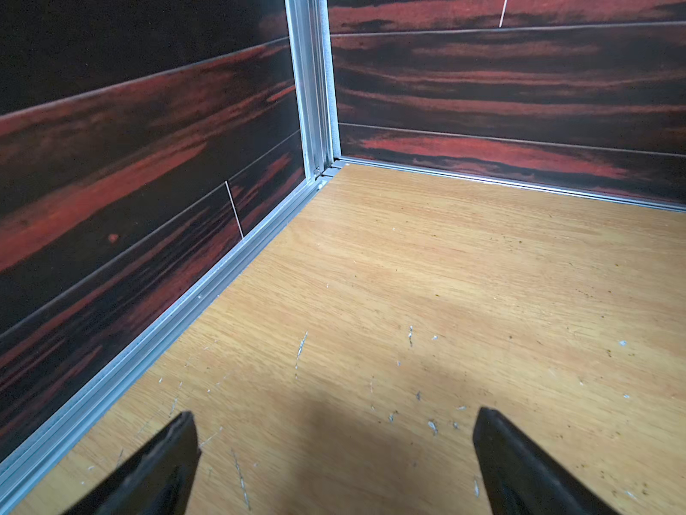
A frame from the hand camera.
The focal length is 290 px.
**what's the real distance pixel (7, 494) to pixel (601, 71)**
A string stretched from pixel (7, 494) to pixel (601, 71) would measure 57.0 cm.

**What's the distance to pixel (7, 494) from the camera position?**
Along the camera's viewing axis, pixel (7, 494) is 16.6 cm out.

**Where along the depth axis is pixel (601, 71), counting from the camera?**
The scene depth at pixel (601, 71) is 29.8 cm.

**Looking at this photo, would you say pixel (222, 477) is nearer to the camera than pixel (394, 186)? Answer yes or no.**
Yes.

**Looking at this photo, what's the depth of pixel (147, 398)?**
The picture puts pixel (147, 398) at a depth of 19.7 cm.

